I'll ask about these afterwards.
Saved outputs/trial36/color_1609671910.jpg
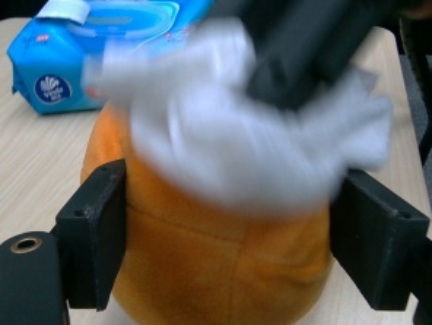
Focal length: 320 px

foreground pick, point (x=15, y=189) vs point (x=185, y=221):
Point (x=185, y=221).
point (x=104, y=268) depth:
0.073 meters.
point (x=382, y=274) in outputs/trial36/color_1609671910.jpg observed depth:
0.075 meters.
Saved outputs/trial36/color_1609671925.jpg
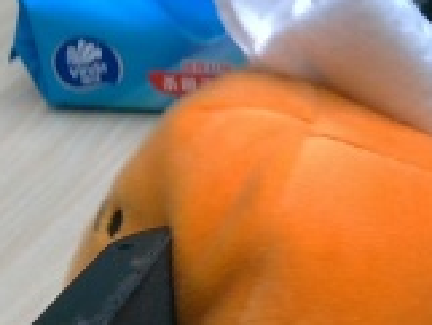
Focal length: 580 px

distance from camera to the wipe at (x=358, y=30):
0.102 meters.
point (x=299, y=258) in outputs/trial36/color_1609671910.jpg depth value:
0.087 meters.
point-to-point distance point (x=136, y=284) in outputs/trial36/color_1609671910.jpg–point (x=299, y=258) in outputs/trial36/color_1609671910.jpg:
0.047 meters.
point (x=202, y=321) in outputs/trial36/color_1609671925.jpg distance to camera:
0.083 meters.
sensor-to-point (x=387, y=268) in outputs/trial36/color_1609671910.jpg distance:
0.075 meters.
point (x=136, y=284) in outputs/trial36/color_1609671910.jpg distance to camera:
0.092 meters.
